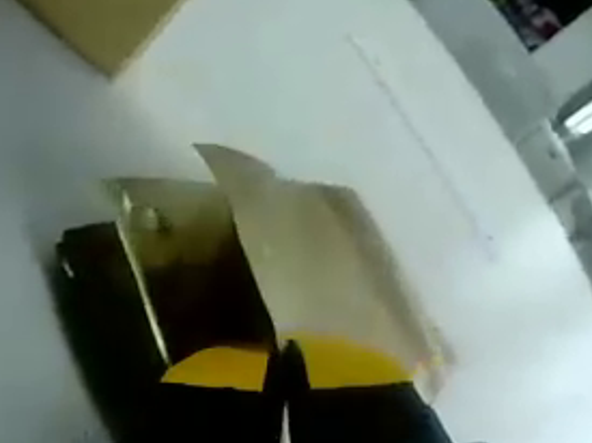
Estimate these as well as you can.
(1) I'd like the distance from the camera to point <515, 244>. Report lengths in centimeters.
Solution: Approx. 55.0 cm.
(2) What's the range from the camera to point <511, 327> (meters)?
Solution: Approx. 0.397 m.
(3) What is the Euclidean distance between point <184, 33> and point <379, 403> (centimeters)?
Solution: Approx. 22.7 cm.
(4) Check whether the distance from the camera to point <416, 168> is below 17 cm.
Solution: No.
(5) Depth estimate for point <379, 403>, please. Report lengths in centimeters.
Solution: Approx. 9.0 cm.
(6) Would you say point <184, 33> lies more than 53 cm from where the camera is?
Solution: No.
